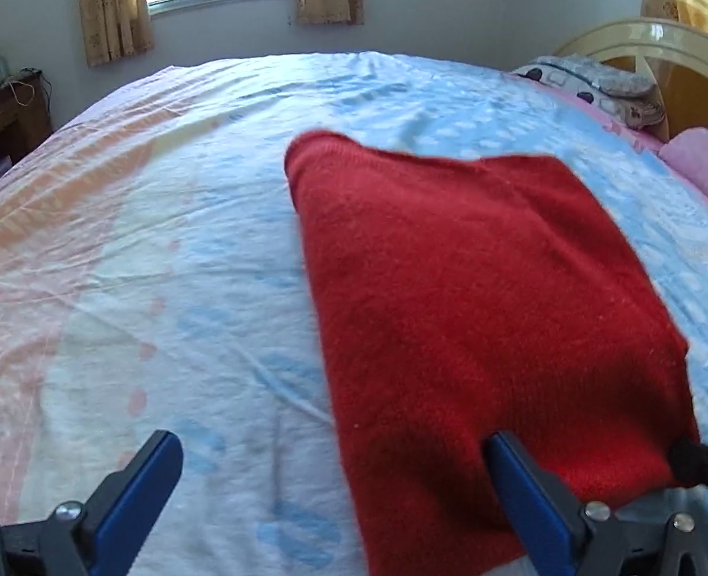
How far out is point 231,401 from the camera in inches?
5.71

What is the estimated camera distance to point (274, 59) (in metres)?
0.960

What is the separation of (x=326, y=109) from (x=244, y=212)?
0.282m

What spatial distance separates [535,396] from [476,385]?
23 mm

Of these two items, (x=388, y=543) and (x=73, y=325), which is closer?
(x=388, y=543)

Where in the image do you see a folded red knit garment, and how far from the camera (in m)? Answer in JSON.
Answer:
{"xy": [471, 306], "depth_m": 0.130}

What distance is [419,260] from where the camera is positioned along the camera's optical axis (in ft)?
0.473

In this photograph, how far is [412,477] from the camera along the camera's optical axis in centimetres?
9.0

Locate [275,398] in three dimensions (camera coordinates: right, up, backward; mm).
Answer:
(-34, -47, -148)

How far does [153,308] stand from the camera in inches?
7.18

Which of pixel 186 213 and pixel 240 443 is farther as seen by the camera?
pixel 186 213

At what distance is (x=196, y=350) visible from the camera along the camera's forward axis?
6.44 inches

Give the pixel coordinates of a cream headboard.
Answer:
(696, 51)

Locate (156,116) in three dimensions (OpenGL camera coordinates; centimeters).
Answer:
(-29.8, 27.7, -45.8)

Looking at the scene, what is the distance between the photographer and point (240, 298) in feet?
0.629

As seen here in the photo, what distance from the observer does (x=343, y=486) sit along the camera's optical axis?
0.398 feet

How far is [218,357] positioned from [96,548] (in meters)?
0.118

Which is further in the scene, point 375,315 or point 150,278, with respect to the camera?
point 150,278

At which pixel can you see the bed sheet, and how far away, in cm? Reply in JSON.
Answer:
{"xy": [133, 282], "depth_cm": 19.7}

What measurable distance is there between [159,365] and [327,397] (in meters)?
0.084
